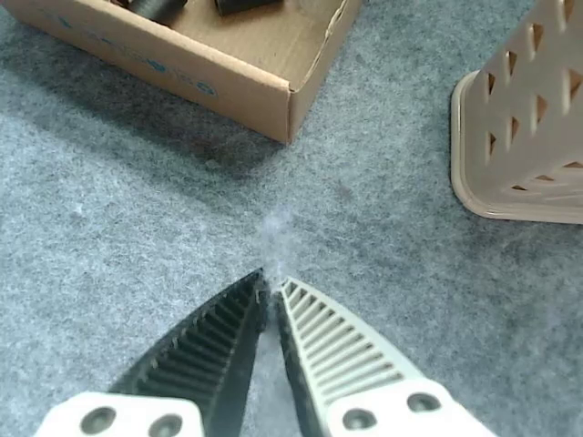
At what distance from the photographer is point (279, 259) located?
0.599 feet

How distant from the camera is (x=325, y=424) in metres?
0.076

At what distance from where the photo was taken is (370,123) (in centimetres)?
19.7

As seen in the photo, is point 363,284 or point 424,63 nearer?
point 363,284

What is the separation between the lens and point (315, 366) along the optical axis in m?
0.096

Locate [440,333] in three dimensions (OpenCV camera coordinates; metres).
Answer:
(0.064, 0.050, 0.178)

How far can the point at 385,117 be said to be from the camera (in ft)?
0.648

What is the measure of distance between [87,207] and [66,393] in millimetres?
80

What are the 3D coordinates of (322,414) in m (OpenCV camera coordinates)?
(0.006, 0.038, 0.080)

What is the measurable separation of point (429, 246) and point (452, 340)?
41 millimetres

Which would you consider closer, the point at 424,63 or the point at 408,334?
the point at 408,334

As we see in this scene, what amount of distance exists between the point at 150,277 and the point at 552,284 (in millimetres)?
178

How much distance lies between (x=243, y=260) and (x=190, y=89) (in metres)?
0.079

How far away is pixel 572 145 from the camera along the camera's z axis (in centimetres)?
11.8

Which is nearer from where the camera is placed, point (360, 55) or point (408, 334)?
point (408, 334)

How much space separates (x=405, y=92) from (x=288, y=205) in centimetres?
8.0

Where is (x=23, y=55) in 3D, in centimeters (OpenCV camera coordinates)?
(-13.2, -8.0, 20.1)

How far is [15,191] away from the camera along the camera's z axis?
18.8 cm

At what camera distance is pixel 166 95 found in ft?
0.651

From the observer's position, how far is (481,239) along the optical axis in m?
0.187

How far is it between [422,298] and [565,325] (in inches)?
2.49
